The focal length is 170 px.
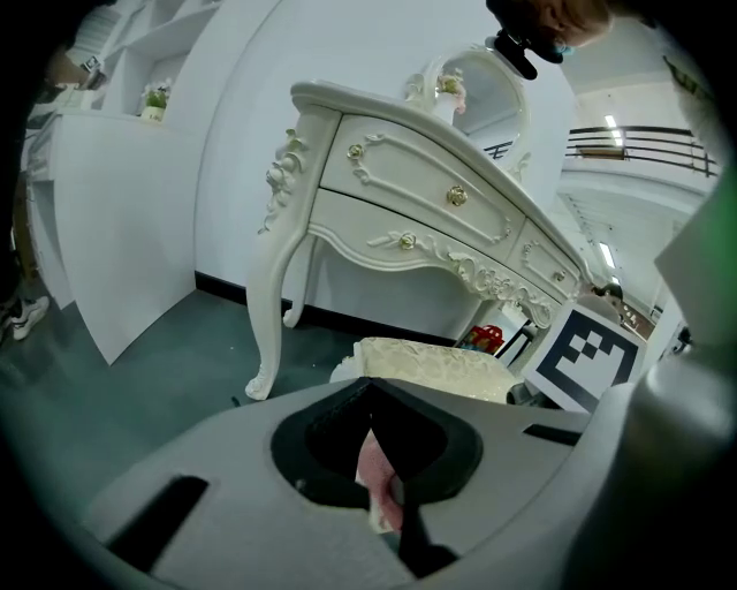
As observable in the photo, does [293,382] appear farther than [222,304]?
No

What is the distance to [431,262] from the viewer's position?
0.300 m

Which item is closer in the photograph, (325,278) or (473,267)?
(473,267)

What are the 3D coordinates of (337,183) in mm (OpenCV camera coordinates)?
(-44, -158, 228)

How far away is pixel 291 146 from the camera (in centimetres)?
19.8

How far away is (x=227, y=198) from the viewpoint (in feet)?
1.824

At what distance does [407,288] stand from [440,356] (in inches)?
21.88

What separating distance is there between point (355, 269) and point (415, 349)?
0.536 metres

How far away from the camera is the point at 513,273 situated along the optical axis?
1.107 feet

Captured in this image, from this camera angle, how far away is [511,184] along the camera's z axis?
0.749 feet

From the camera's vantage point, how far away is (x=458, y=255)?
30.0 cm

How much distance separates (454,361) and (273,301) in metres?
0.348

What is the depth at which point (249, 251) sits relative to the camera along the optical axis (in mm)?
667

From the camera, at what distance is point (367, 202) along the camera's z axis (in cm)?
23.7

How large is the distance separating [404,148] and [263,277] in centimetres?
29.9

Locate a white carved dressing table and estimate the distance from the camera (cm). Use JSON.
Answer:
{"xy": [426, 203], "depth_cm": 23.9}

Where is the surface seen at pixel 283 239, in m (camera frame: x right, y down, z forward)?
(-0.136, -0.086, 0.259)

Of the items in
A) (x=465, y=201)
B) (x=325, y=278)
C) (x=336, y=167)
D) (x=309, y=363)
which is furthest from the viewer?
(x=325, y=278)
